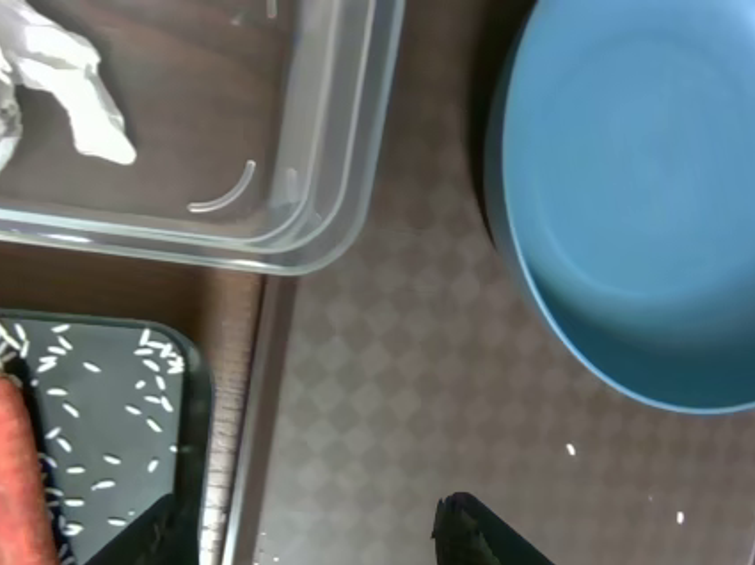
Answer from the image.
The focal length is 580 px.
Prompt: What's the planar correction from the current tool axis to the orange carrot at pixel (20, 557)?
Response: left 10.2 centimetres and down 9.2 centimetres

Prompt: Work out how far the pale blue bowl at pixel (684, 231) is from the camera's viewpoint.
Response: about 26.9 centimetres

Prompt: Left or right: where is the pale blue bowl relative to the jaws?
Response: right

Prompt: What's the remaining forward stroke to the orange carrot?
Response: about 7.4 centimetres

